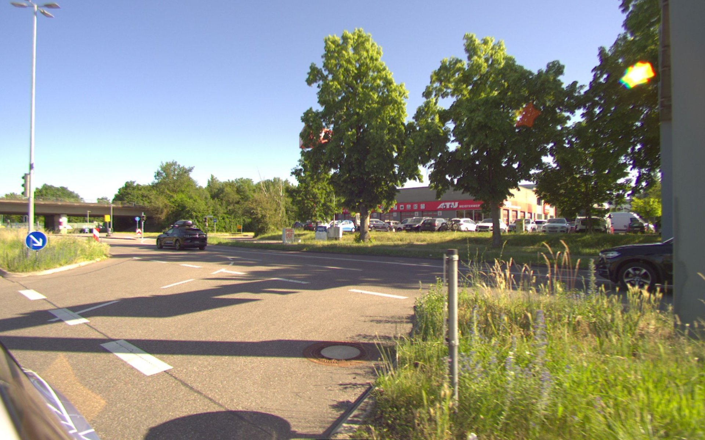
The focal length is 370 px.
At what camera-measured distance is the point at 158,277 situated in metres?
10.8

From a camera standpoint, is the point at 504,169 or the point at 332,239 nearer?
the point at 504,169

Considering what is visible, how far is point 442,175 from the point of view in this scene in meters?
23.7

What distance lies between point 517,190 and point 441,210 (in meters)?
39.4

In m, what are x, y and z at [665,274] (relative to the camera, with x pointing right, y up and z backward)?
(7.36, -1.26, -8.45)

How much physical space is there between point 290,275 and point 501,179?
1500 centimetres

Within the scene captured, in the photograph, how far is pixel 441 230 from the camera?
34.5 m

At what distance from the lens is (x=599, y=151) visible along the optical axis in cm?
2116

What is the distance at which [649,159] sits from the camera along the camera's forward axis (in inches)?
771

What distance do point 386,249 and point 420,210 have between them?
39.0 metres

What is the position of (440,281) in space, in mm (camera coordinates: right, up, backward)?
(2672, -1759, -10508)

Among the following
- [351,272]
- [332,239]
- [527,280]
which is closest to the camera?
[527,280]

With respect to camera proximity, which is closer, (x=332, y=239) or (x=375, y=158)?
(x=375, y=158)

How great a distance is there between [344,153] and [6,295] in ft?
76.7

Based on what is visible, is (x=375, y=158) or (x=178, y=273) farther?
(x=375, y=158)

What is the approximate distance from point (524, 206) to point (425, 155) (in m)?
50.5

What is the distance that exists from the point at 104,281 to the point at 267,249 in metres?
18.8

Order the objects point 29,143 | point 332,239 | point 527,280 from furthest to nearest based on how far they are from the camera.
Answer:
point 332,239
point 29,143
point 527,280

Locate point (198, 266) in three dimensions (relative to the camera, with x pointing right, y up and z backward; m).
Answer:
(-5.74, -1.79, -14.15)

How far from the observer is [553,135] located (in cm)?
2172

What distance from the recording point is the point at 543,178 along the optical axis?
25.9 m

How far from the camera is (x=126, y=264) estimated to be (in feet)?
47.6

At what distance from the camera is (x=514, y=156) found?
832 inches
